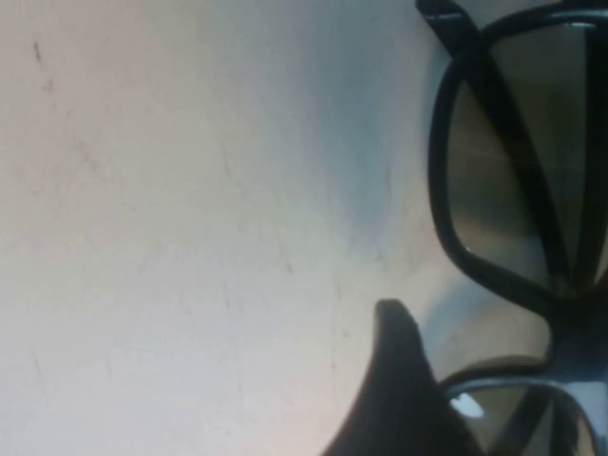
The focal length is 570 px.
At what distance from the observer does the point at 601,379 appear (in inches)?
4.64

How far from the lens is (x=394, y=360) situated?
9.6 cm

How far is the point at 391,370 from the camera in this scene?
0.303 ft
